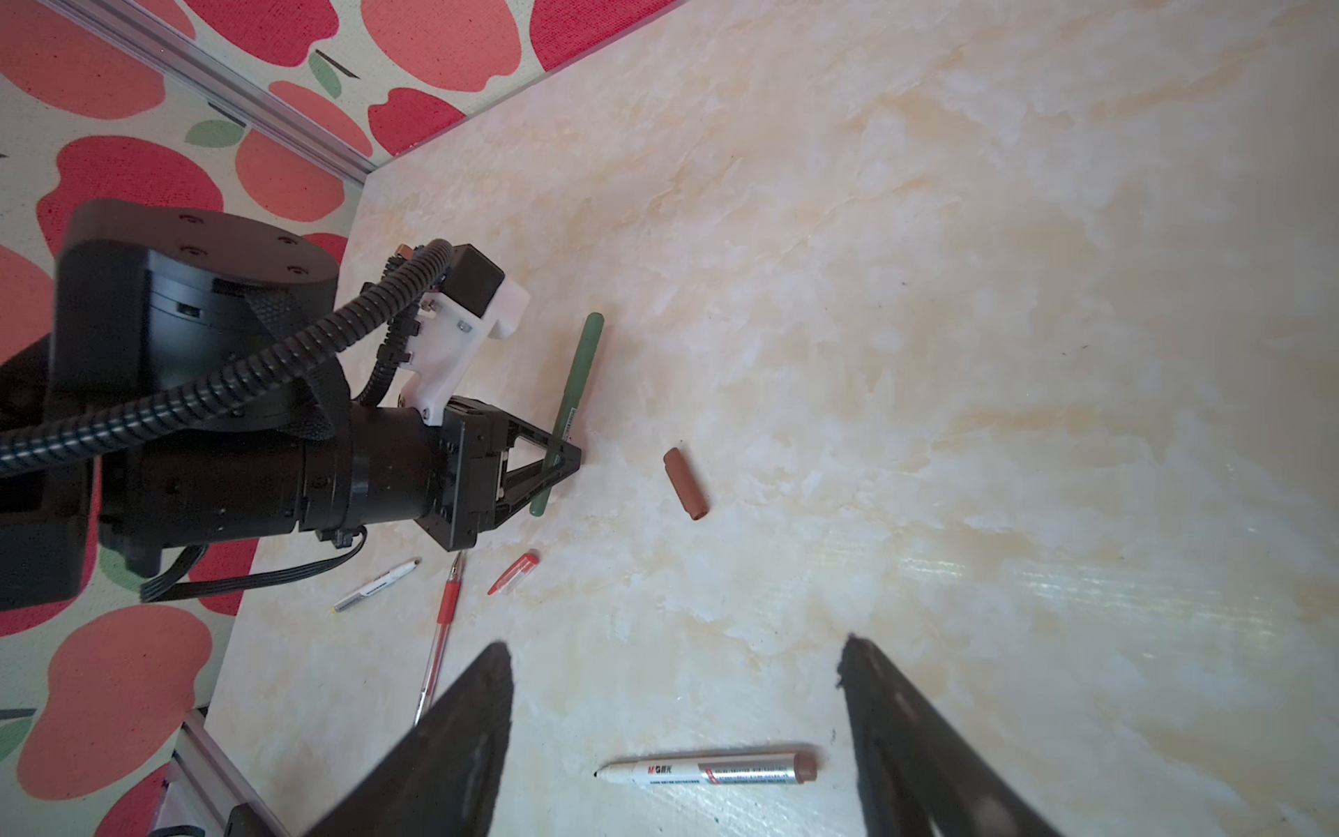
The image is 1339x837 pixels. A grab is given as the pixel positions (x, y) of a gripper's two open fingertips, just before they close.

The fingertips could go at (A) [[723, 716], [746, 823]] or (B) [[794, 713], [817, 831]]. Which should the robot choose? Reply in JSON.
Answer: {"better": "A", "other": "slips"}

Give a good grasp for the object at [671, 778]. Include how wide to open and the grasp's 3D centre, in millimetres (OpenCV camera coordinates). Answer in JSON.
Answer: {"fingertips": [[711, 716], [726, 824]], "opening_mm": 43, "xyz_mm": [23, 174, 239]}

